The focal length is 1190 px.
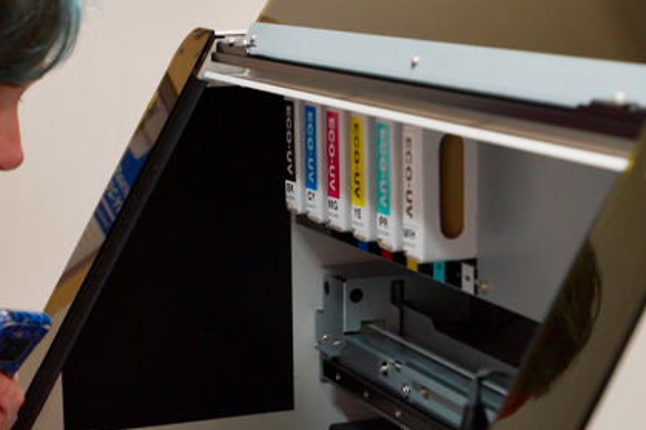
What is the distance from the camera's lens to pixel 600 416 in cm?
75

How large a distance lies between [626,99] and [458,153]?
40 centimetres

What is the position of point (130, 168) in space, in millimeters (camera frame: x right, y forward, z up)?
(-245, 1510, 58)

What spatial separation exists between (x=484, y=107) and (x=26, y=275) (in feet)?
8.59

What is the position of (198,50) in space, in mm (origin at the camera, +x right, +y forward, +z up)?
(-157, 1502, 207)

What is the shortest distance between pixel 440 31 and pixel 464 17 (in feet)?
0.09

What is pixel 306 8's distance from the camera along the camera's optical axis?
4.74 feet

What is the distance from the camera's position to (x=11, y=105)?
4.03ft

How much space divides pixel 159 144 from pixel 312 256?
277 mm

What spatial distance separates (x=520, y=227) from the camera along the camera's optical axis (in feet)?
3.87

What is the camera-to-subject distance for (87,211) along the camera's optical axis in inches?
136

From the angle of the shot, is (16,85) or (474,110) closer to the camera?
(474,110)

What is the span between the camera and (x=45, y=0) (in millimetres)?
1182

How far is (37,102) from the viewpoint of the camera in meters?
3.34

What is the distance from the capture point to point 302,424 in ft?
5.41

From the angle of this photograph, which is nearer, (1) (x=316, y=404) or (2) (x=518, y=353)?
(2) (x=518, y=353)

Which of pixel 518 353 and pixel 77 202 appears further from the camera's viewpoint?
pixel 77 202

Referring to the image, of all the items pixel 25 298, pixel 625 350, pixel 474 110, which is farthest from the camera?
pixel 25 298

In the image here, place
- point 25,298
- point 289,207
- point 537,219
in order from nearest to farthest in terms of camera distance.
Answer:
point 537,219, point 289,207, point 25,298

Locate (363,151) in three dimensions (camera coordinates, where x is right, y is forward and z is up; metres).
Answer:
(0.04, 1.31, 0.07)

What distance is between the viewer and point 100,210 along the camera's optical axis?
1.56 metres

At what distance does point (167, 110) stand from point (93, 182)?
6.50 ft

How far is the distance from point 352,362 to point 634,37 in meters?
0.77
